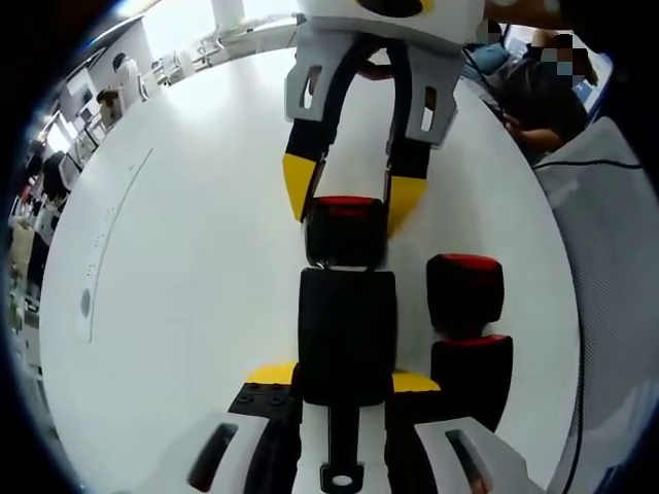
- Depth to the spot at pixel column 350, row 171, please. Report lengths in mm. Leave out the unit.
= 172
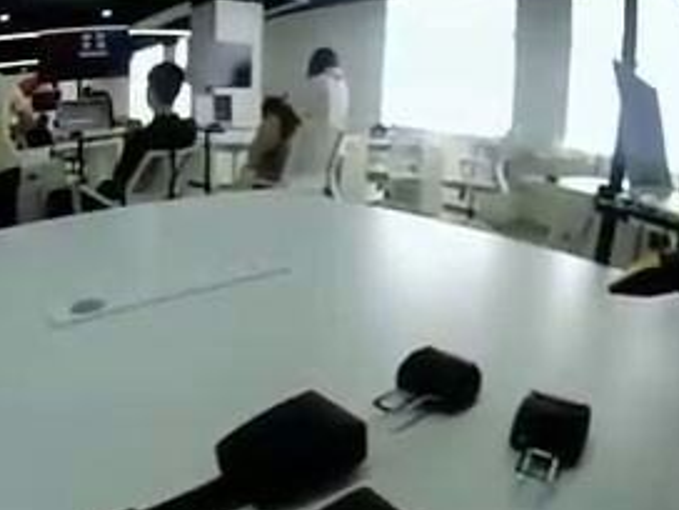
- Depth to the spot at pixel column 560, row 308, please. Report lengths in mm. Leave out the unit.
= 569
